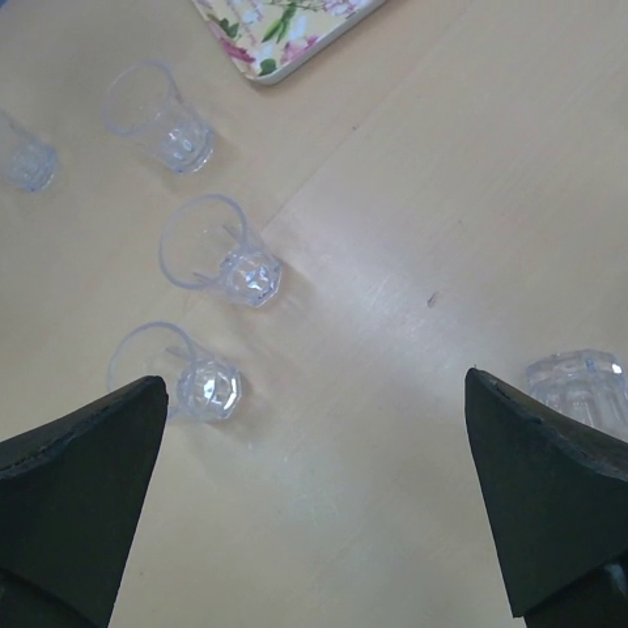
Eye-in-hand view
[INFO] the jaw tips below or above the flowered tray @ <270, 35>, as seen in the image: Below.
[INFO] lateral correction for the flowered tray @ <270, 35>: Left.
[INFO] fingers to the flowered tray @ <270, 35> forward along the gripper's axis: 39 centimetres.
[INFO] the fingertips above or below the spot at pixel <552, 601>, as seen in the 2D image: Above.
